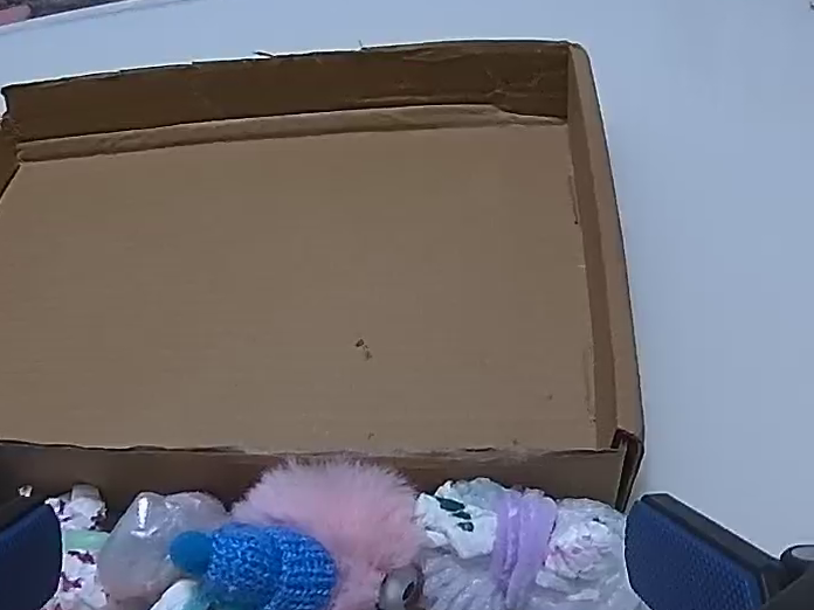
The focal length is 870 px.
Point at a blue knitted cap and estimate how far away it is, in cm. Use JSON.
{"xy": [274, 574], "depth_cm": 22.7}
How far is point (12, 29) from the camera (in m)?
0.610
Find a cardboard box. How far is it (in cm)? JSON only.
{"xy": [176, 278], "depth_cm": 37.9}
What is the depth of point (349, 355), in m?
0.331
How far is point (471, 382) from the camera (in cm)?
31.1
